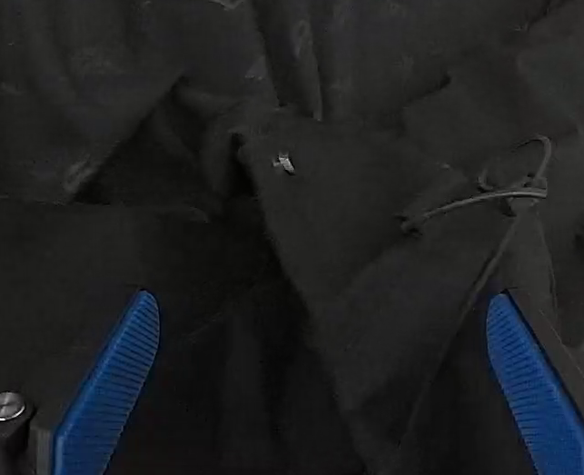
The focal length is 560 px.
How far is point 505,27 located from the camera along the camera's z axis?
31.9cm

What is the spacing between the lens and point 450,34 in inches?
11.70

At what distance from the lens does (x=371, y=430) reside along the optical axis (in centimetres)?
13.0

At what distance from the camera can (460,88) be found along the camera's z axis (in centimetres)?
28.4

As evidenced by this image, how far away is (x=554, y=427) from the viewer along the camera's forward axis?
0.269 ft

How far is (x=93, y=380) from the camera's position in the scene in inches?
3.47

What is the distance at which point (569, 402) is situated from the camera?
3.14 inches

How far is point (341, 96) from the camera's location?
0.257 meters

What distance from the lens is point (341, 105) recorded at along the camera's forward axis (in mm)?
257
